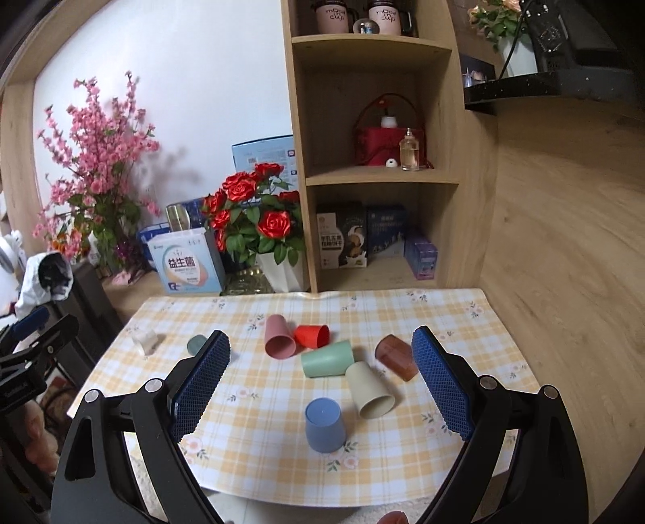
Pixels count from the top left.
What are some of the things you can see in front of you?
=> Cups, a table, flowers, boxes and shelves
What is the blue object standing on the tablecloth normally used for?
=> Holding drinks
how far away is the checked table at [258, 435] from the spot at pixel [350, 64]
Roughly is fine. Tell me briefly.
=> Straight line: 1032 millimetres.
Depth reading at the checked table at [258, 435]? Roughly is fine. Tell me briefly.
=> Depth: 383 millimetres.
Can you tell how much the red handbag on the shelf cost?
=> No, I can't tell its price from what I see.
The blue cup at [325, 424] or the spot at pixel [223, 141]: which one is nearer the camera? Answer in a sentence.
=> The blue cup at [325, 424] is nearer the lens.
